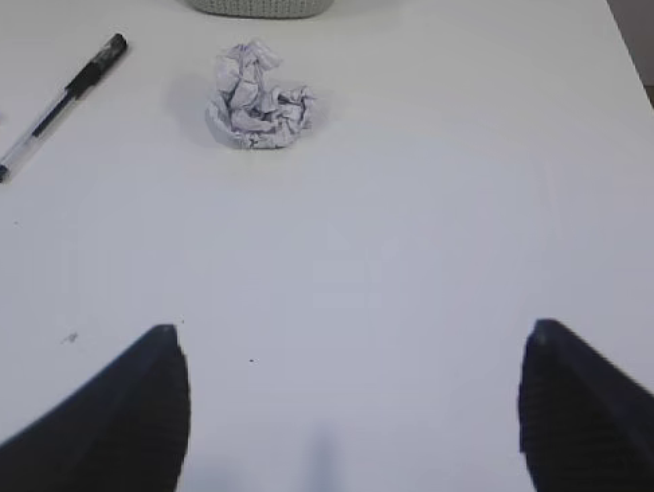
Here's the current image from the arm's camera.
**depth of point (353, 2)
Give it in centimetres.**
55.1 cm

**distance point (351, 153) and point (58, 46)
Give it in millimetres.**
235 mm

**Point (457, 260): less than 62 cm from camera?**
yes

